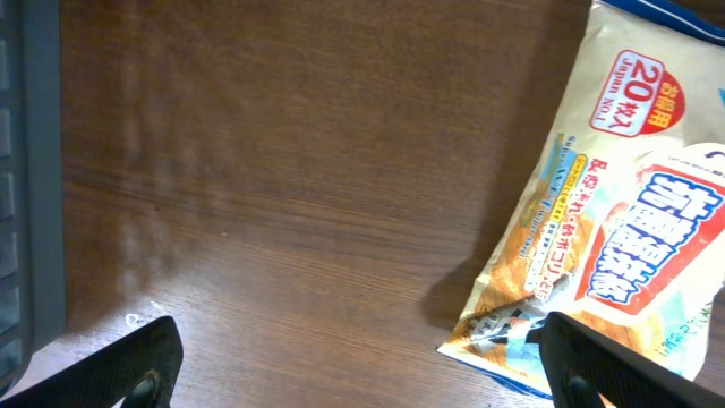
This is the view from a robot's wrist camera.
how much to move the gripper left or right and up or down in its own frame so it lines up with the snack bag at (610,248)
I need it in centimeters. Right 13.0cm, down 3.3cm
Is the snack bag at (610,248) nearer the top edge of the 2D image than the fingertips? Yes
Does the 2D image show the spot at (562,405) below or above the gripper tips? Below
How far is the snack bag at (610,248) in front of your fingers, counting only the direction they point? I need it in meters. 0.092m
